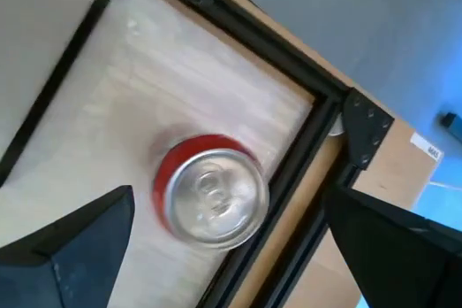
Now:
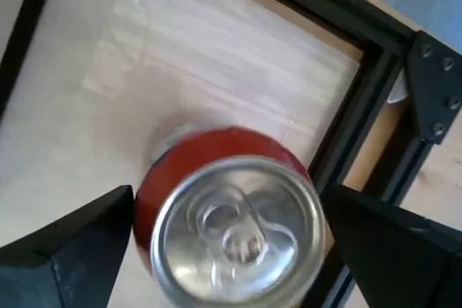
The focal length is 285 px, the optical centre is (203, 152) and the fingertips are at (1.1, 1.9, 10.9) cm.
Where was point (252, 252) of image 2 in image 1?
[224, 205]
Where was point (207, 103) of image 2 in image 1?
[195, 125]
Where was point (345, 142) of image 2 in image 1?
[298, 161]
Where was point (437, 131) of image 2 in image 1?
[364, 160]
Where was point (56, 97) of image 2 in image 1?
[82, 105]
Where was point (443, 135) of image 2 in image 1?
[368, 163]
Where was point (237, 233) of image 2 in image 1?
[217, 193]
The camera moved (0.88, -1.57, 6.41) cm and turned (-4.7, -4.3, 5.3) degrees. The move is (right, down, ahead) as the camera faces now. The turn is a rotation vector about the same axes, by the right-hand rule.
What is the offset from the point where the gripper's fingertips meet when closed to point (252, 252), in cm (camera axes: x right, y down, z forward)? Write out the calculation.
Same point in image 1: (224, 205)
Lens distortion: small
With the camera's turn undone = (224, 205) rotated by (4.7, 4.3, -5.3) degrees = (249, 178)
Disparity in y = 178 - 252 = -74 px
Pixels from centre = 178 - 152 = 26 px
Depth = (focal length × move down - pixels from centre × move ahead) / disparity = (285 × (-1.57) - 26 × 6.41) / (-74) = (-447.45 - 166.66) / (-74) = -614.11 / (-74) = 8.3 cm
Right of the camera = (x - centre x) × depth / focal length = (252 - 203) × 8.3 / 285 = 1.4 cm
Down from the camera = (y - centre y) × depth / focal length = (252 - 152) × 8.3 / 285 = 2.9 cm
From the fingertips = (right, down, depth) - fingertips = (1.4, 2.9, 8.3) - (1.1, 1.9, 10.9) = (0.3, 1.0, -2.6) cm
Between the fingers? maybe
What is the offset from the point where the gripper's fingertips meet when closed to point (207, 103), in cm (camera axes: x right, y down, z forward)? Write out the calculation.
Same point in image 1: (195, 125)
Lens distortion: small
With the camera's turn undone = (195, 125) rotated by (4.7, 4.3, -5.3) degrees = (213, 101)
Disparity in x = 213 - 207 = 6 px, too small to triangulate
Depth ≈ 19.9 cm
Right of the camera = (x - centre x) × depth / focal length = (207 - 203) × 19.9 / 285 = 0.3 cm
Down from the camera = (y - centre y) × depth / focal length = (103 - 152) × 19.9 / 285 = -3.4 cm
From the fingertips = (right, down, depth) - fingertips = (0.3, -3.4, 19.9) - (1.1, 1.9, 10.9) = (-0.8, -5.3, 9.0) cm
Between the fingers? no
